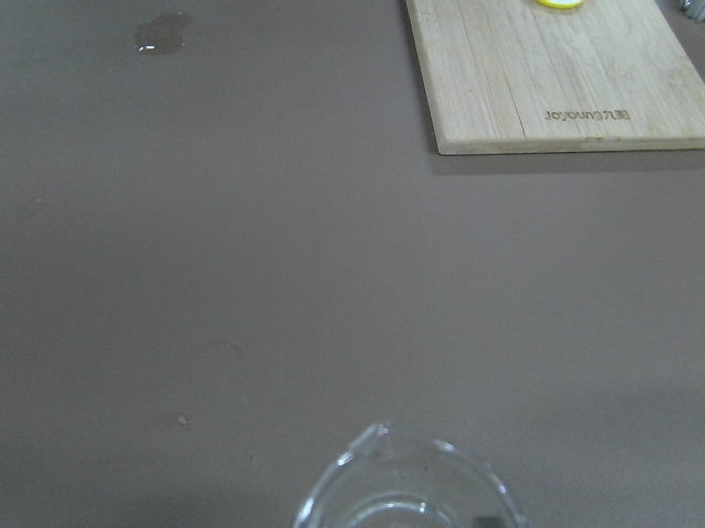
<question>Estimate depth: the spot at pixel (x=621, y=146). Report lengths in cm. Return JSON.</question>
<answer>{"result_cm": 40.0}</answer>
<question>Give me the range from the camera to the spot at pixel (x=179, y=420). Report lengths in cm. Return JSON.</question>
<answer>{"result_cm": 28.5}</answer>
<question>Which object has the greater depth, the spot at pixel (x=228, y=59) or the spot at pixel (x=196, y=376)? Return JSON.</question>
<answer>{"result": "spot at pixel (x=228, y=59)"}</answer>
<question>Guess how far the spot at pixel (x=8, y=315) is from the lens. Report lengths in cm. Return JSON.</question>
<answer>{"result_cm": 30.8}</answer>
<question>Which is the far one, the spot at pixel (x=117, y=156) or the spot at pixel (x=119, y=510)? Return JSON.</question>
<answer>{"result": "spot at pixel (x=117, y=156)"}</answer>
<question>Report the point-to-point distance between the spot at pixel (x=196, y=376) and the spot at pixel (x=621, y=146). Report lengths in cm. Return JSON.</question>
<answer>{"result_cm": 35.6}</answer>
